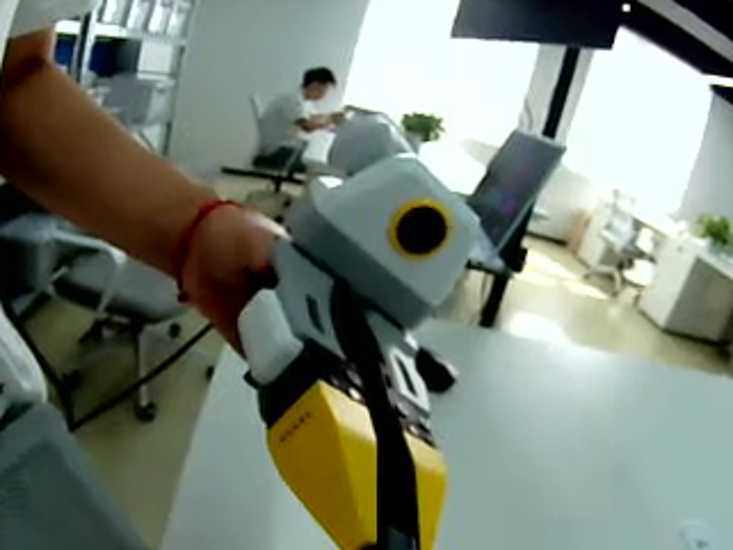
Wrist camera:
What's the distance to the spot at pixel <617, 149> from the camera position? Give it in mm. 4373
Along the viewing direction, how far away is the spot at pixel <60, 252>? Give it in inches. 53
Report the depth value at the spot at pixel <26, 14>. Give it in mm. 231
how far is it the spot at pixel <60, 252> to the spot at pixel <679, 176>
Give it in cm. 547
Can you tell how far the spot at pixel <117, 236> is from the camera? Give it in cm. 30
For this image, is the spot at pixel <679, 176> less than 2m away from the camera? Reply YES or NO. NO
